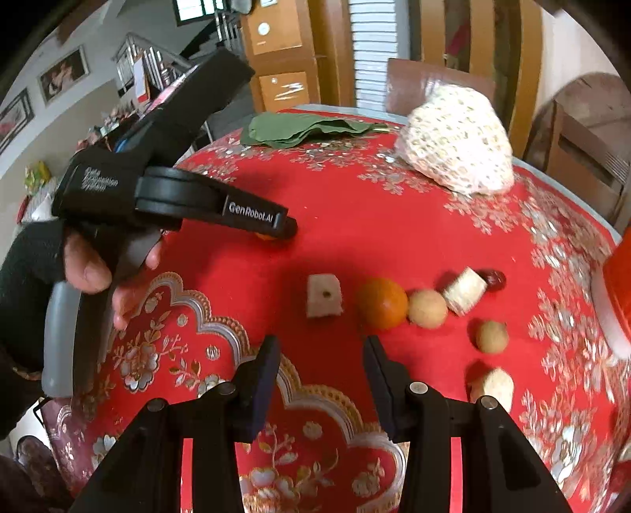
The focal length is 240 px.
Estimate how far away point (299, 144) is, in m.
0.346
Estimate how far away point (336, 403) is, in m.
0.135
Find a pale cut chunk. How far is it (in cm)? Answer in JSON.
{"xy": [323, 295], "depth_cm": 15.1}
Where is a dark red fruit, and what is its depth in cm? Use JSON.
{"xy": [496, 279], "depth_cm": 15.2}
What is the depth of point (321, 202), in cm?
24.7
